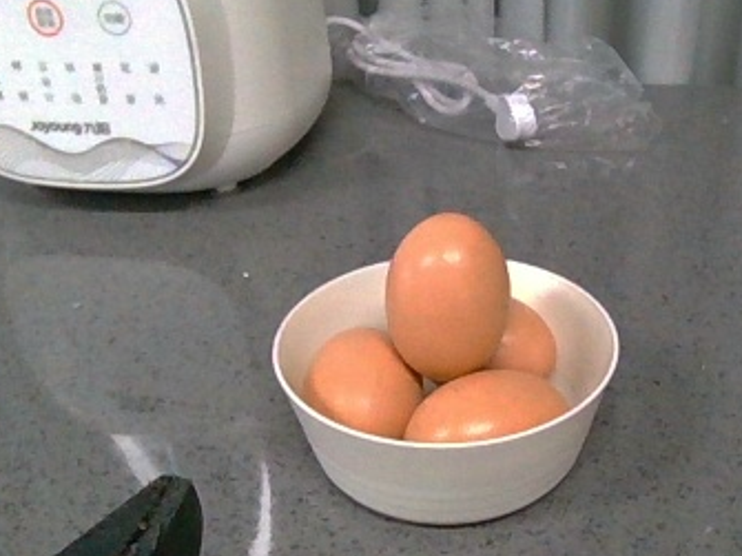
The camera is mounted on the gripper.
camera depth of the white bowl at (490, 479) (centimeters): 27.4
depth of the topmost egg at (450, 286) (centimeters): 28.8
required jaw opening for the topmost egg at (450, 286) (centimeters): 4.1
